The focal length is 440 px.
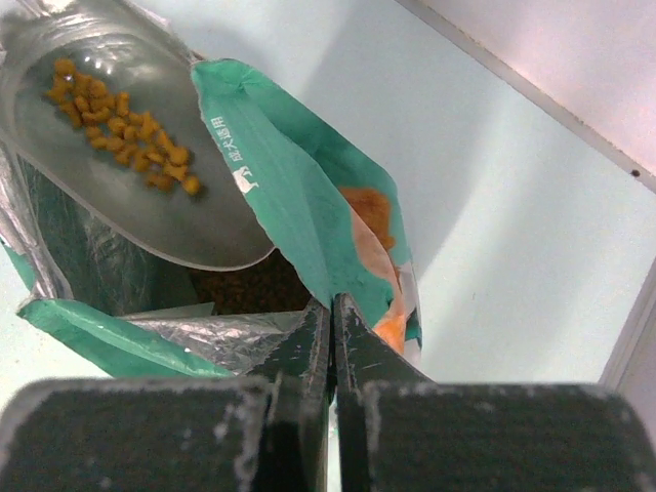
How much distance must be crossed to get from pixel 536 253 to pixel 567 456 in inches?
21.65

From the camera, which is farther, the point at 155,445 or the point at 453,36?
the point at 453,36

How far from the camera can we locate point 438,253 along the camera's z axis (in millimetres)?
503

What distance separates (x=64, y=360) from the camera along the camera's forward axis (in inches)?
16.67

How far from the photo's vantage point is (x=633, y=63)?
456 millimetres

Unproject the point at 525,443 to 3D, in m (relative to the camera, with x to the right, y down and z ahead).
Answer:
(0.014, 0.014, 0.031)

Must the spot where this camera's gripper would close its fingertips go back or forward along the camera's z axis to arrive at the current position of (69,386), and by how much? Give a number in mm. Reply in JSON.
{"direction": "back", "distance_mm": 114}

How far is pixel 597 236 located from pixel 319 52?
16.02 inches

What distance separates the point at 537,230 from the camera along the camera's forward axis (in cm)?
53.0

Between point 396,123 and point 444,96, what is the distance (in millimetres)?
71

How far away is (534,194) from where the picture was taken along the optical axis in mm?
534

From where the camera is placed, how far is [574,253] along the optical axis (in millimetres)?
538

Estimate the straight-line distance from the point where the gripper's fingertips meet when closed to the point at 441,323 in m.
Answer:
0.377

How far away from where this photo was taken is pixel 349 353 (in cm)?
9.1

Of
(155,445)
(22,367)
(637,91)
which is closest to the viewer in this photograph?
(155,445)

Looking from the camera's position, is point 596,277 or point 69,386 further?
point 596,277

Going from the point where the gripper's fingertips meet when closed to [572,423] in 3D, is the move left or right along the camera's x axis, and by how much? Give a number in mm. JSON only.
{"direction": "right", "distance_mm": 17}

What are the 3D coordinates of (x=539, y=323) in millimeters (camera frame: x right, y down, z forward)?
(253, 92, 521)

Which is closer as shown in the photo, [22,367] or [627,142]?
[22,367]

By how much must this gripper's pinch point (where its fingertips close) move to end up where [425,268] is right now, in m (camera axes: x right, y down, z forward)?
(0.110, 0.007, 0.350)

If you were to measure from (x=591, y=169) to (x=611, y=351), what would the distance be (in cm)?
22.8

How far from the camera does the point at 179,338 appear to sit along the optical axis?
0.465ft

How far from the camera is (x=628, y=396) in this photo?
1.863 ft

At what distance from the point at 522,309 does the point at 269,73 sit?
0.397 metres

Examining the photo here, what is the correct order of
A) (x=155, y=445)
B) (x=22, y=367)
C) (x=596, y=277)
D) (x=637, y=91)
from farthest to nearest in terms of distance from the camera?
(x=596, y=277), (x=637, y=91), (x=22, y=367), (x=155, y=445)

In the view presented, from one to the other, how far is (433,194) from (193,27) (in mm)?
321

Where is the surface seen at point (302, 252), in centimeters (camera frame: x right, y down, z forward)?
(-0.8, 0.2, 13.7)
